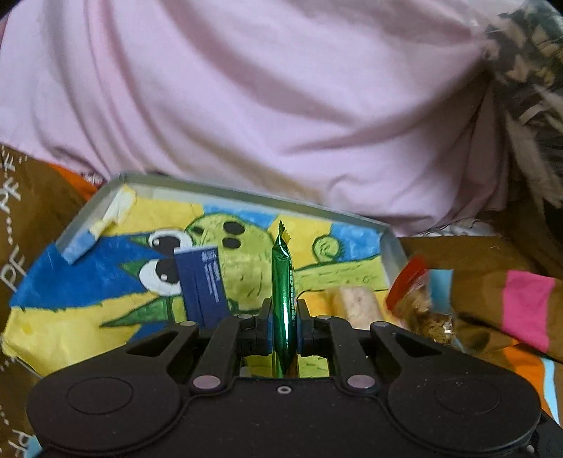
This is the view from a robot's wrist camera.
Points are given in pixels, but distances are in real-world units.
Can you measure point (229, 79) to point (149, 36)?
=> 11.4 cm
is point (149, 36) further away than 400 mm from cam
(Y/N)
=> N
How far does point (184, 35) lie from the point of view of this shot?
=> 20.8 cm
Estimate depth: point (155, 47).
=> 19.9 cm
